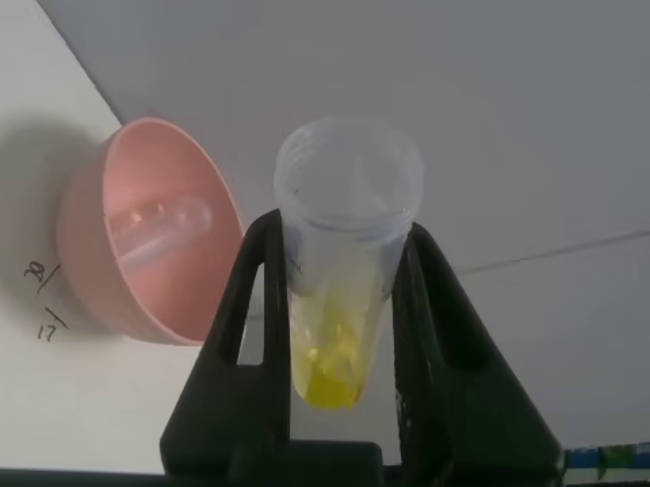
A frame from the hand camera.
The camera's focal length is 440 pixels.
> The spot at (x=489, y=254) nearer to the lens than the spot at (x=161, y=372)?
Options: Yes | No
No
> how far the spot at (x=144, y=422) from the spot at (x=620, y=58)
Options: 0.198 m | 0.412 m
0.412 m
> Is distance camera to the spot at (x=130, y=66) smaller than 0.2 m?
Options: Yes | No
No
> How far away from the viewer does the spot at (x=99, y=19) sit?
Options: 0.189 m | 0.074 m | 0.301 m | 0.118 m
0.301 m
> How far apart, point to point, are the spot at (x=99, y=19) and the spot at (x=489, y=254)?
Options: 1.041 m | 0.379 m | 0.229 m | 0.628 m
0.379 m
> Looking at this photo, what's the depth of the spot at (x=144, y=422)?
Options: 0.432 m | 0.293 m
0.293 m
> Ranking the spot at (x=118, y=313) and the spot at (x=620, y=58) by distance from the camera, which comes out farther?
Options: the spot at (x=620, y=58) | the spot at (x=118, y=313)
the spot at (x=620, y=58)
> What's the distance between the spot at (x=118, y=313) and the spot at (x=130, y=66)?
Options: 0.369 m | 0.196 m
0.196 m
